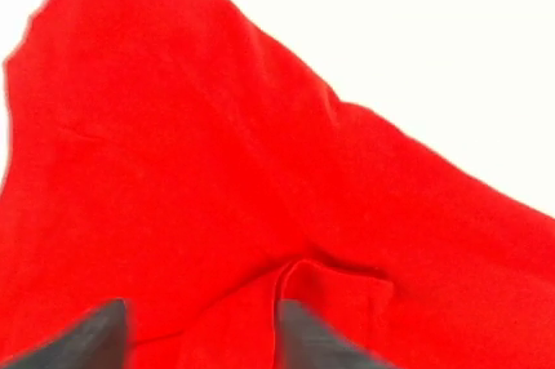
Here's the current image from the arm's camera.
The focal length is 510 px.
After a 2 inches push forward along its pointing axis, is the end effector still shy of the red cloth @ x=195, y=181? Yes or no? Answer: yes
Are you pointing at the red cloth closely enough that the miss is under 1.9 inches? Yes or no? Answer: yes
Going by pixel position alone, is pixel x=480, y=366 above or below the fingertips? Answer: below
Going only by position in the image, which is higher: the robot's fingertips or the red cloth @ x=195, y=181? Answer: the red cloth @ x=195, y=181
